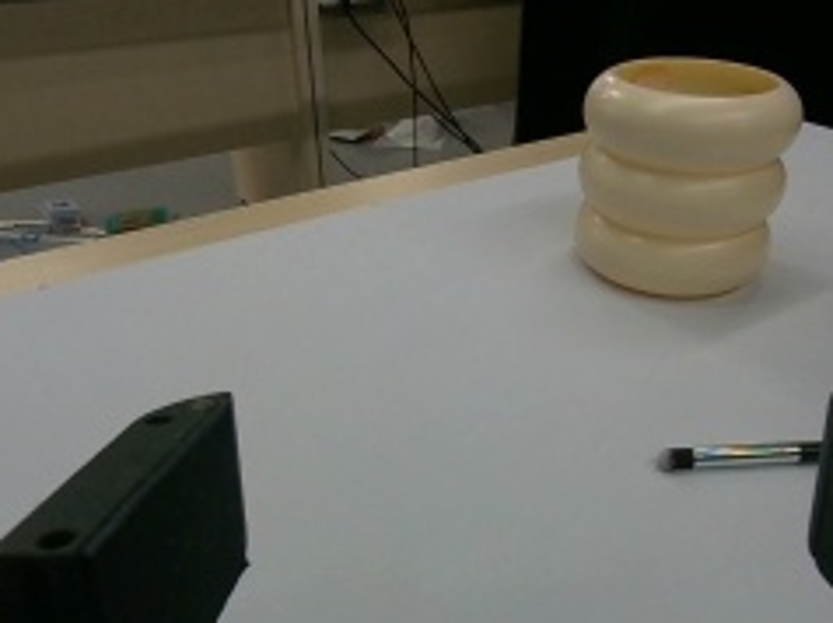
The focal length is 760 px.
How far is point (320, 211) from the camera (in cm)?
53.0
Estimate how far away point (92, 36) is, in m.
1.424
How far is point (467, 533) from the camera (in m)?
0.256
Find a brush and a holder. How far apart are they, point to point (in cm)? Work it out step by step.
Brush: pixel (782, 453), depth ≈ 28.7 cm
Holder: pixel (687, 173), depth ≈ 35.0 cm
Difference in the image plane ≈ 12.5 cm
Depth difference = 35.0 - 28.7 = 6.3 cm
Total distance = sqrt(difference in the image plane^2 + depth difference^2) = sqrt(12.5^2 + 6.3^2) = 14.0 cm
